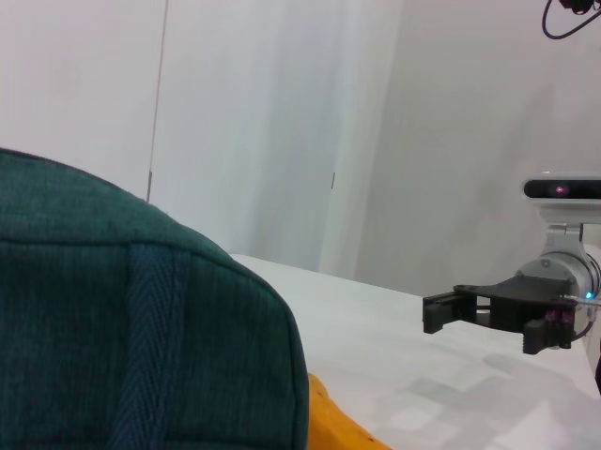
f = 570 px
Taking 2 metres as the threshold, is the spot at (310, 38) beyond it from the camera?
No.

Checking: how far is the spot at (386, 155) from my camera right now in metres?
1.5

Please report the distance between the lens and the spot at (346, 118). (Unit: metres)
1.3

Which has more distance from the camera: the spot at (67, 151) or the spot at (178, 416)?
spot at (67, 151)

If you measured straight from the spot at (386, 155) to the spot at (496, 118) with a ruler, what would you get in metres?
0.3

